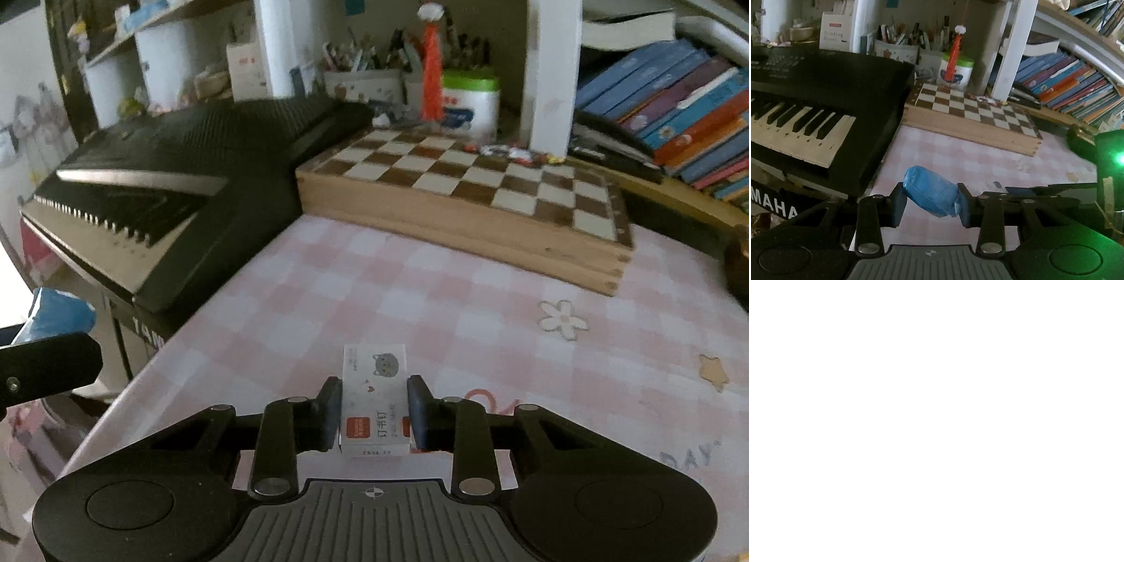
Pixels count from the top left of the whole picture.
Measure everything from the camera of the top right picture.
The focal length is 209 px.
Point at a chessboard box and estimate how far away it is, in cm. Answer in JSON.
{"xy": [974, 118], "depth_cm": 38.7}
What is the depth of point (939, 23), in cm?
63.7
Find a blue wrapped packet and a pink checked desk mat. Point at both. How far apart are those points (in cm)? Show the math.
Blue wrapped packet: at (931, 194), depth ≈ 13.2 cm
Pink checked desk mat: at (965, 159), depth ≈ 35.5 cm
Offset in the image plane ≈ 6.1 cm
Depth offset = 35.5 − 13.2 = 22.3 cm
Total distance = √(offset in the image plane² + depth offset²) = √(6.1² + 22.3²) = 23.1 cm
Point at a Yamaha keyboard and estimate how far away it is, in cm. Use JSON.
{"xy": [798, 109], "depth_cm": 34.0}
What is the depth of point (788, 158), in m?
0.264
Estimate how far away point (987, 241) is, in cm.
6.3
